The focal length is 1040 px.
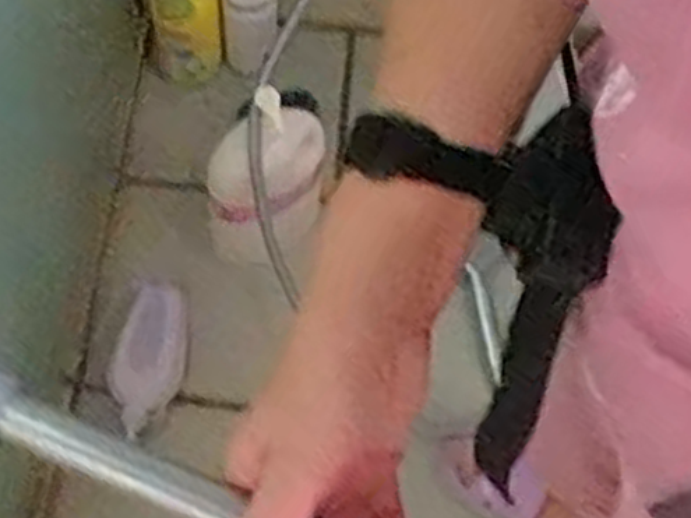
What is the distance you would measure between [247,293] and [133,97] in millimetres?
313

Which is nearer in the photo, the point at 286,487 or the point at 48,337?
the point at 286,487

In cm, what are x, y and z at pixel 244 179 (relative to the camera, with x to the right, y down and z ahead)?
(-11.5, -9.1, 117.1)

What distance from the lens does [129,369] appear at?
1221 mm

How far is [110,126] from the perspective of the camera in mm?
1336

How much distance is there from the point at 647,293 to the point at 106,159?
106.3 centimetres

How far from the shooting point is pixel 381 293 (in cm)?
41.6

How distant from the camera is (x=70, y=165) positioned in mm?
1296

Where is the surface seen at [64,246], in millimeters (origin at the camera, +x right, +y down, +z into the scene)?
(-368, -16, 1336)

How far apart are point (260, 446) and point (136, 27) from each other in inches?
38.82

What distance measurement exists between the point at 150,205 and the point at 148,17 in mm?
262

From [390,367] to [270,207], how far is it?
0.808 meters

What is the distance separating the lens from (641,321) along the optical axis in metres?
0.404

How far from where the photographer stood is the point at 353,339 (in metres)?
0.413

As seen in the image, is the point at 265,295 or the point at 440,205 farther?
the point at 265,295

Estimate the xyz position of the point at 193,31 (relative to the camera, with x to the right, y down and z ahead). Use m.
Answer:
(-0.205, -0.306, 1.362)

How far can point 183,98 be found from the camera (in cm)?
139.6

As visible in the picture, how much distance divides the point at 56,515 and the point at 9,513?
0.185ft

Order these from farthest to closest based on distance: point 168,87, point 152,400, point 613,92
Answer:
point 168,87, point 152,400, point 613,92

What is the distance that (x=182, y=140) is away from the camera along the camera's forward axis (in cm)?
141.5

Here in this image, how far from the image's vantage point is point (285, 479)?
410 millimetres

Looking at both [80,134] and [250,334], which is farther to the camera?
[250,334]

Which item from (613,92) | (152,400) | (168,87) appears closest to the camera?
(613,92)
